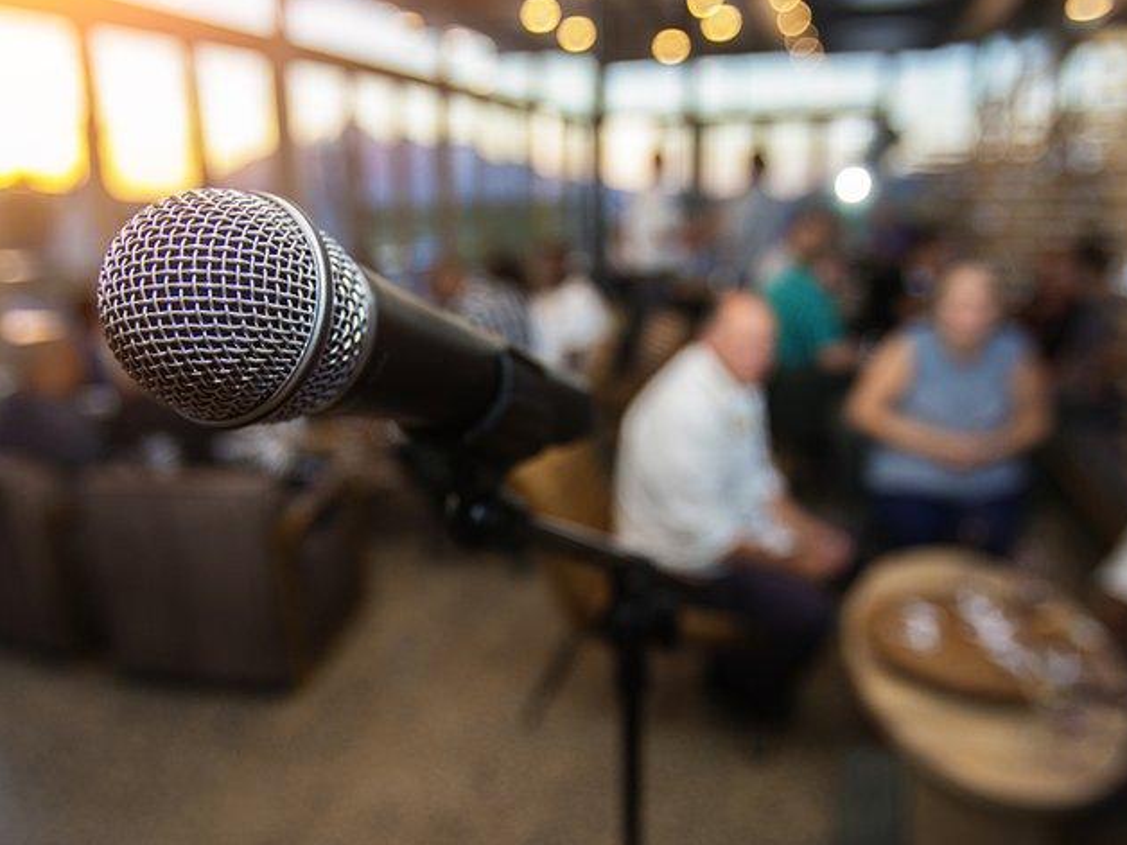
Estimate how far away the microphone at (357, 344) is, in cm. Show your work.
Opposite edges: (121, 225), (507, 471)
Actual size across the line of sight ≈ 32.8 cm
Size in the image = √((507 − 121)² + (471 − 225)²) = 458 px
Focal length ≈ 810 px
Distance from the camera = focal length × actual size / size in the image = 810 × 32.8 / 458 = 58.0 cm
